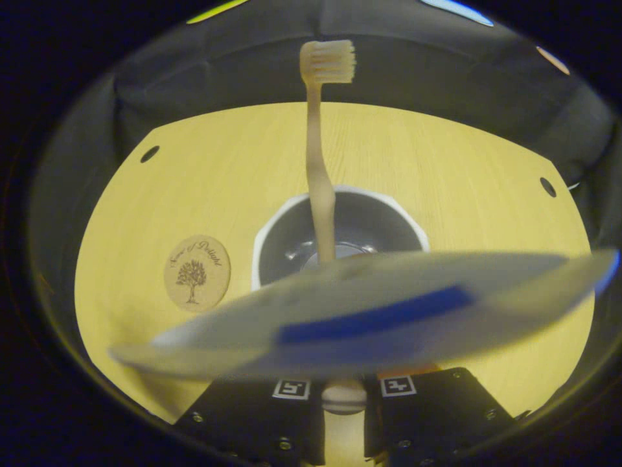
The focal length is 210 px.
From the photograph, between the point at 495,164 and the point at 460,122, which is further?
the point at 460,122

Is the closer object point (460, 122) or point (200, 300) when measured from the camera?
point (200, 300)

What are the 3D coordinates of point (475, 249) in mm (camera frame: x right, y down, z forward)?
(177, 19, 174)

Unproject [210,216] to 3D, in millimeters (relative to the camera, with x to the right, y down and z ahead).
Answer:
(-120, -22, 225)

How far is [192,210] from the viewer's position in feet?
0.765

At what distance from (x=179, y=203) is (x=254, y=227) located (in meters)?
0.131

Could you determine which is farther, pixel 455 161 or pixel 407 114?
pixel 407 114

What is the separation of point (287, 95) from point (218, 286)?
0.487 m

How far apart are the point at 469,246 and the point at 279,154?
267mm

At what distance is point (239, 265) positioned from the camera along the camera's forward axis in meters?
0.196

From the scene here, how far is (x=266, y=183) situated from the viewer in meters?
0.239

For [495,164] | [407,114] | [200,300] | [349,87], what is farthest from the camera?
[349,87]

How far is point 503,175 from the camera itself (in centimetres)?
21.5

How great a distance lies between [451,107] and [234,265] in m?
0.540

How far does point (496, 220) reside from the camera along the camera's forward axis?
0.185m

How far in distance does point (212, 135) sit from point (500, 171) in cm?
50.0

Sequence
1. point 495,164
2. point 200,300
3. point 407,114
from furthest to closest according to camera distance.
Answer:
point 407,114 → point 495,164 → point 200,300

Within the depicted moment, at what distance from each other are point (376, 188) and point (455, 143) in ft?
0.639

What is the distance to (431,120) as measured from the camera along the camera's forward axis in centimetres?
28.4

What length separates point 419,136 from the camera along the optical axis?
0.860ft

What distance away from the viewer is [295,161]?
25.2 cm

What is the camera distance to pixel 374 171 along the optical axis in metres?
0.234

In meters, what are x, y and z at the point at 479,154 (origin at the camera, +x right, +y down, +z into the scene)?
(0.272, -0.155, 0.237)
